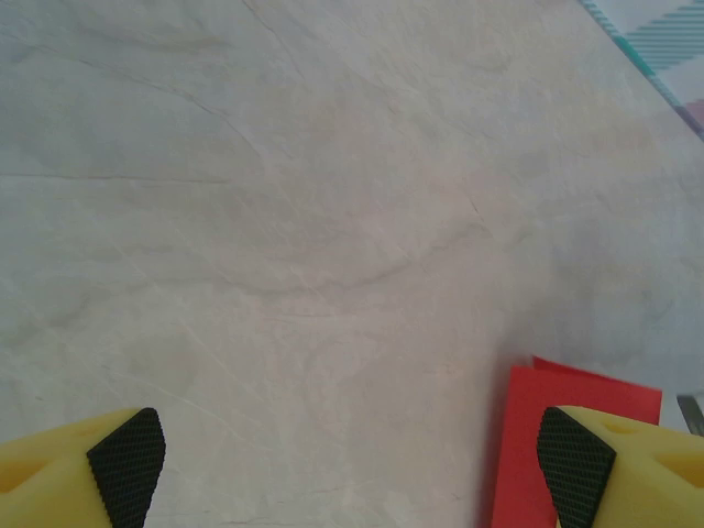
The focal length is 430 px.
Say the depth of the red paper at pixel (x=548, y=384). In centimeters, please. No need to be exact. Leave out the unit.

27

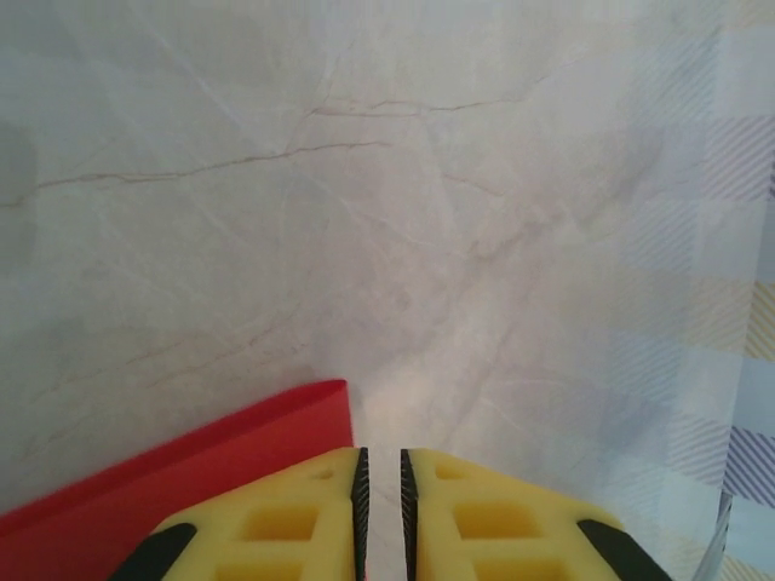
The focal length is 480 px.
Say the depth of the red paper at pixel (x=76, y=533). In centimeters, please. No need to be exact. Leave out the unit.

7

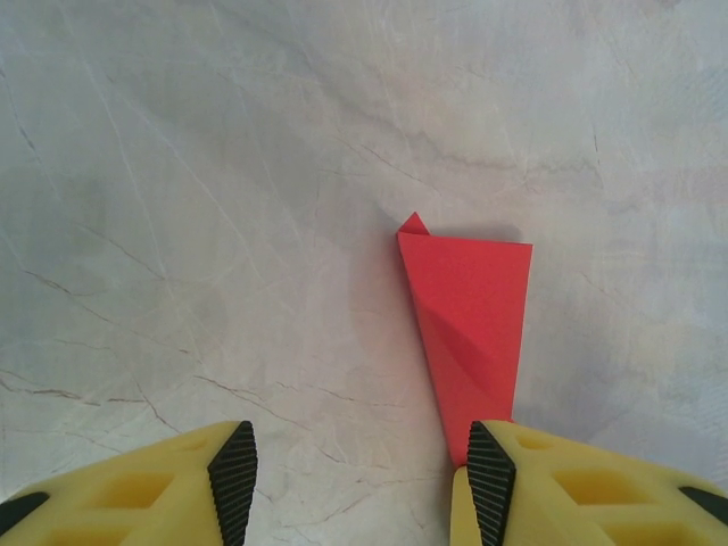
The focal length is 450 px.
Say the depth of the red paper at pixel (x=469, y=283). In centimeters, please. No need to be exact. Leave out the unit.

19

